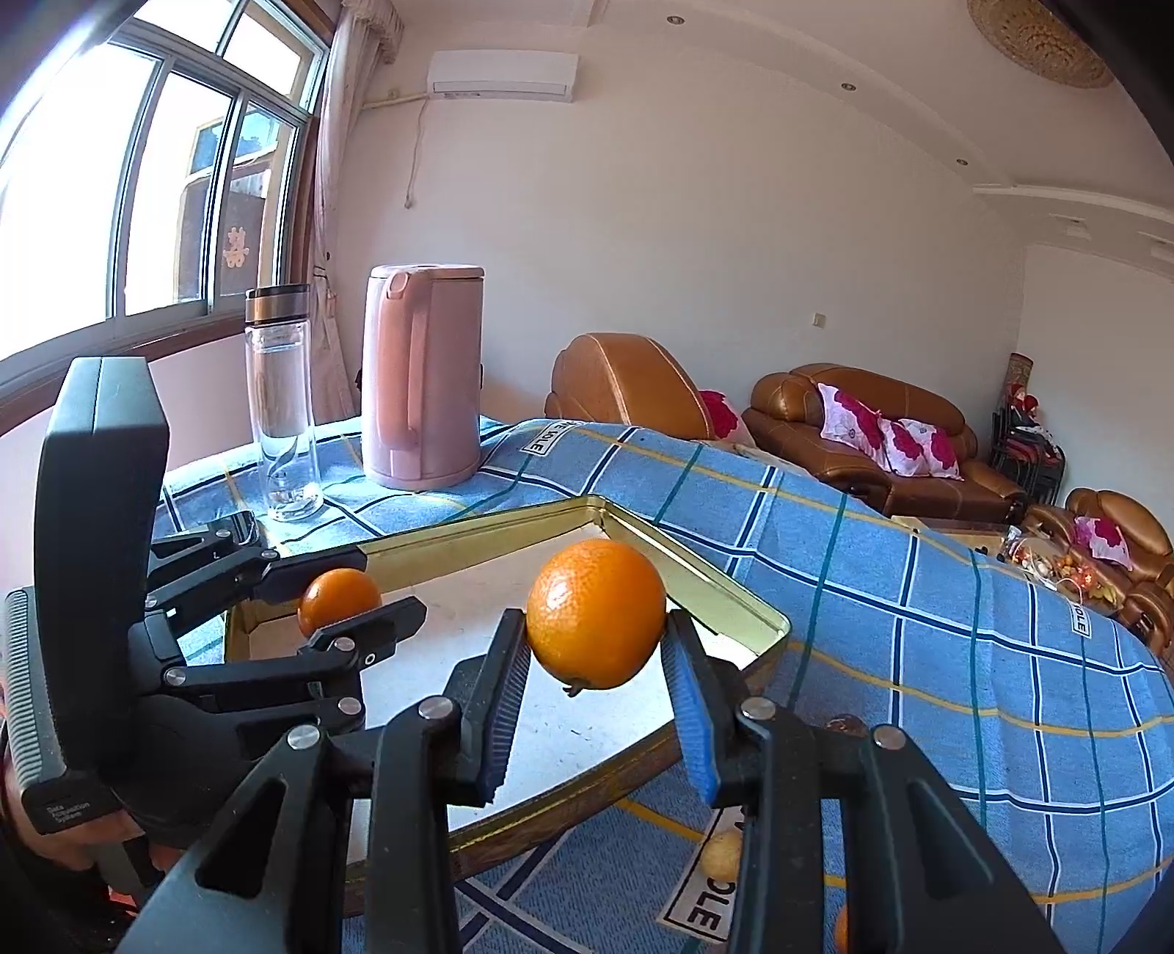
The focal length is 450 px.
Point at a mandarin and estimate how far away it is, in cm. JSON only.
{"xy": [596, 601], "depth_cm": 10.3}
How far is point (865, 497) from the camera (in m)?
1.919
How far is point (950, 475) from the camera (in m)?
2.167
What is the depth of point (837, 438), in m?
2.079
